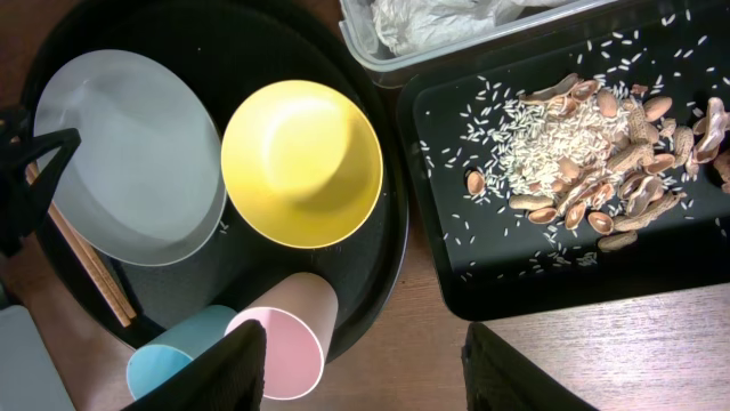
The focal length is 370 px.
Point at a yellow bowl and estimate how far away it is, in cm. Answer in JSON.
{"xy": [300, 158], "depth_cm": 30.4}
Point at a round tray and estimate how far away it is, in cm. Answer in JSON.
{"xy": [236, 46], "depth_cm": 29.9}
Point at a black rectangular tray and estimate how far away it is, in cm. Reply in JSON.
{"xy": [495, 287], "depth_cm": 30.8}
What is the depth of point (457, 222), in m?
0.304
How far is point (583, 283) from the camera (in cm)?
28.5
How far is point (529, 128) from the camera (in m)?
0.274
